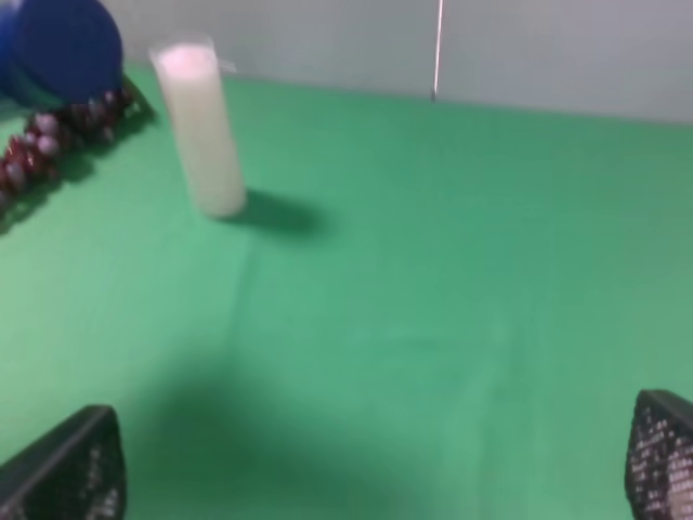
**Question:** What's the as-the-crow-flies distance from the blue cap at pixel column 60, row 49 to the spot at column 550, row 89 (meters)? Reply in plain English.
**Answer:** A string stretched from the blue cap at pixel column 60, row 49 to the spot at column 550, row 89 would measure 0.542m.

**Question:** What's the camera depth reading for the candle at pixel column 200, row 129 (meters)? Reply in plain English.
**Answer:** From the look of it, the candle at pixel column 200, row 129 is 0.547m from the camera.

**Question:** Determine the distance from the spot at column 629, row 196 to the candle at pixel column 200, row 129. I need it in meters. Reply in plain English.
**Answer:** The distance from the spot at column 629, row 196 to the candle at pixel column 200, row 129 is 0.392m.

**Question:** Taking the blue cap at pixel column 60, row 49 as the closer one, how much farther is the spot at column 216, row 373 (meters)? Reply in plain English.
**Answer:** From the viewpoint, the spot at column 216, row 373 is farther than the blue cap at pixel column 60, row 49 by approximately 0.204m.

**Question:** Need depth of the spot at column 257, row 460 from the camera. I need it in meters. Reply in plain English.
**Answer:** Seen from the camera, the spot at column 257, row 460 lies at a depth of 0.435m.

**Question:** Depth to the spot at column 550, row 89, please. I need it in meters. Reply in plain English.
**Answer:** From the look of it, the spot at column 550, row 89 is 0.695m from the camera.

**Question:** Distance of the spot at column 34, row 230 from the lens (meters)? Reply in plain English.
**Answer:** From the viewpoint of this photo, the spot at column 34, row 230 is 0.608m away.

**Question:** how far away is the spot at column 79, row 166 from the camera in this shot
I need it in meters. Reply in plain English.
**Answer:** The z-distance from the camera to the spot at column 79, row 166 is 0.679m.

